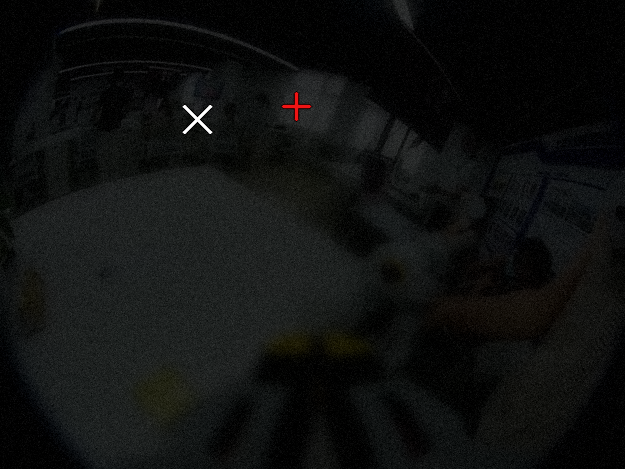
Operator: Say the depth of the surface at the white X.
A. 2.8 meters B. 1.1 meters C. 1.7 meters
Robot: A
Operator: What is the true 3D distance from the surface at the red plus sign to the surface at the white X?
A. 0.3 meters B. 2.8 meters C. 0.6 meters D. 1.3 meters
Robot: B
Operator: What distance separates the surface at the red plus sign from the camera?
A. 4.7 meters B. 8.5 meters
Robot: A
